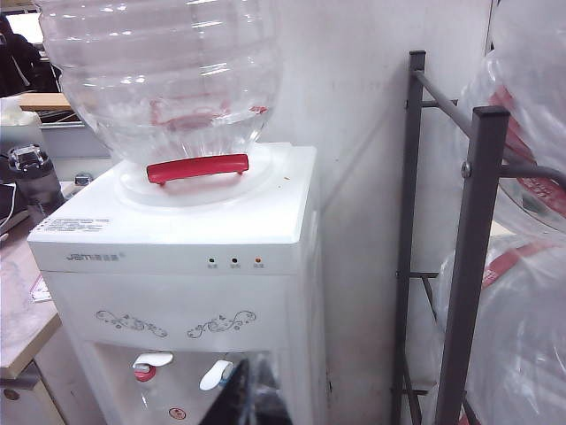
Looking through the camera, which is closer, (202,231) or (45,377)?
(202,231)

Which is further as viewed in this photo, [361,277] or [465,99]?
[361,277]

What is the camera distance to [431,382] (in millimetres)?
858

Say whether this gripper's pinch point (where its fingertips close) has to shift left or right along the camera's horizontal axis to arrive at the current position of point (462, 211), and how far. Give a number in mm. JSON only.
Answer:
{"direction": "right", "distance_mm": 148}

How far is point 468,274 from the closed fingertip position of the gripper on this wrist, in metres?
0.28

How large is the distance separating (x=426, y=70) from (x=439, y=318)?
362 mm

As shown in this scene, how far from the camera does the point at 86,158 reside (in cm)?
106.7

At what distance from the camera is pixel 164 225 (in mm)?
431

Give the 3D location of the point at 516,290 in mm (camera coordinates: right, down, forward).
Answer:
(230, 80, 407)

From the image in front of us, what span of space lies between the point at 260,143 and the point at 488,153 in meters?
0.38

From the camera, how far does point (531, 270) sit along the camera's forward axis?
0.42 meters

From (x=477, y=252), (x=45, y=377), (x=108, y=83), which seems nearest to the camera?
(x=477, y=252)

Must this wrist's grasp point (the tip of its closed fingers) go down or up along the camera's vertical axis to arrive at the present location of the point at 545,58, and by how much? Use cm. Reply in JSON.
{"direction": "up", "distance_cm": 13.2}

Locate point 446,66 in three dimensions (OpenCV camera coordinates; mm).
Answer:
(225, -205, 574)

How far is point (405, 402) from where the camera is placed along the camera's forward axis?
88.9 cm

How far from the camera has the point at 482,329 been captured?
1.382 ft

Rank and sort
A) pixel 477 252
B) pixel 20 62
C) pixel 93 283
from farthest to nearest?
pixel 20 62
pixel 93 283
pixel 477 252

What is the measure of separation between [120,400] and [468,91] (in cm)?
59.5

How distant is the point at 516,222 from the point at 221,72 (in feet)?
1.15

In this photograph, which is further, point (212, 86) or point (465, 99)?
point (465, 99)

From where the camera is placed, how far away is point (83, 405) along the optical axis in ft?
2.27

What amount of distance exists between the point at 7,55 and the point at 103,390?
10.669ft

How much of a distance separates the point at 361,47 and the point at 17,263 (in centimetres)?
73.3

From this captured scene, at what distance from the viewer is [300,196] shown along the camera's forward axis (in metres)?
0.47

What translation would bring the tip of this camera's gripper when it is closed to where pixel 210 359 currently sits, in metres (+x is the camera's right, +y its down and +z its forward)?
(-0.092, 0.157, 0.431)

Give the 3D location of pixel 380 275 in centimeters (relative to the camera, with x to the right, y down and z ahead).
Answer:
(17.4, 12.1, 75.6)

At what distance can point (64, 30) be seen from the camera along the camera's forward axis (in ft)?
1.19
